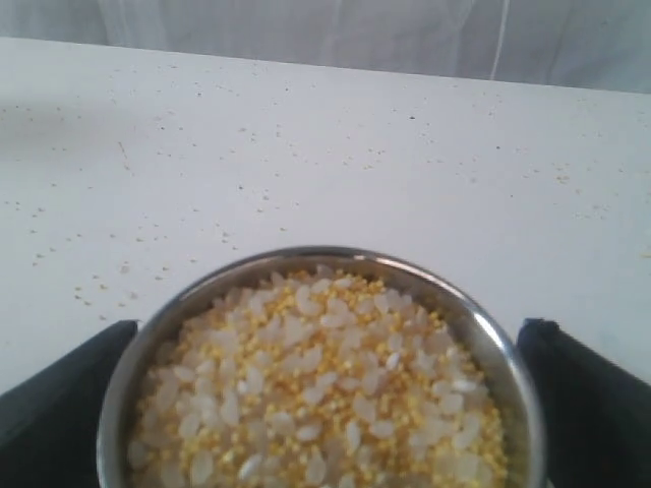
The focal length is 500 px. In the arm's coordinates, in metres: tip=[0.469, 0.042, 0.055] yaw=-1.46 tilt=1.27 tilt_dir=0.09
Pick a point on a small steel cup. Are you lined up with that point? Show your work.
Small steel cup: at (495, 341)
Where the gripper would land, going straight down: (331, 355)
Error right in the picture ≈ 0.026 m
Error up in the picture ≈ -0.017 m (measured in the arm's xy plane; from this camera angle, the point appears above the landing spot)
Picture right, in the arm's axes = (cos(yaw), sin(yaw)) = (cos(-1.46), sin(-1.46)) = (0.111, -0.994)
Picture up, in the arm's axes = (-sin(yaw), cos(yaw)) = (0.994, 0.111)
Move = error right × picture right + error up × picture up = 0.026 × (0.111, -0.994) + (-0.017) × (0.994, 0.111) = (-0.014, -0.028) m
Goal = tip + move = (0.469, 0.042) + (-0.014, -0.028) = (0.455, 0.014) m
Distance to move = √((-0.014)² + (-0.028)²) = 0.031 m
Lined up (within 0.02 m)? 0.031 ≥ 0.02, so no
